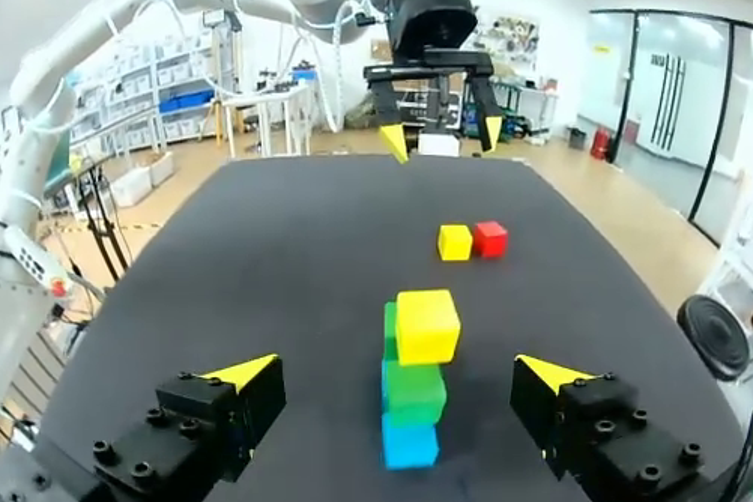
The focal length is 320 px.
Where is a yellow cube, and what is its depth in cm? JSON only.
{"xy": [427, 320], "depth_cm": 16.0}
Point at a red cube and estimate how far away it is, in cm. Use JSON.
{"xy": [492, 236], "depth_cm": 35.4}
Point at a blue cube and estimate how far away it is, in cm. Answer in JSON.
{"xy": [411, 447], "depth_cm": 15.7}
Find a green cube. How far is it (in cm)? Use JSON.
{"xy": [415, 387], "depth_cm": 15.9}
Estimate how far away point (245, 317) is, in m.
0.263
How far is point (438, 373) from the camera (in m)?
0.167
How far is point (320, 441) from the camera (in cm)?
17.8
